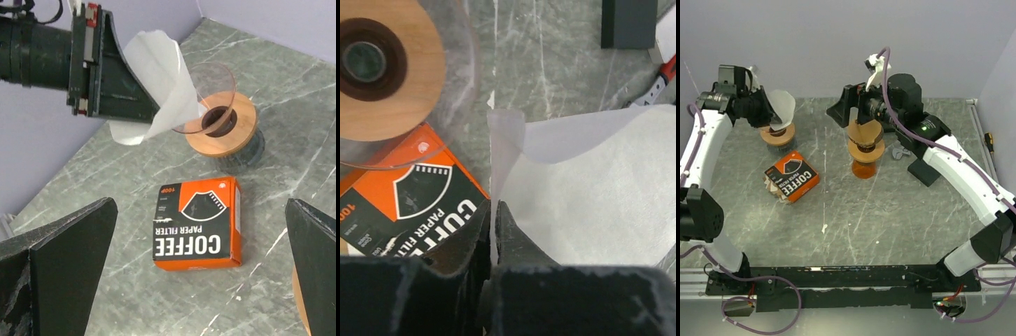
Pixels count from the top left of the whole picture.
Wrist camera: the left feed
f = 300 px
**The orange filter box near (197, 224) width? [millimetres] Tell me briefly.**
142 mm or so.

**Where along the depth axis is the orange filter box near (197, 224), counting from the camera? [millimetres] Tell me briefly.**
Looks like 479 mm.

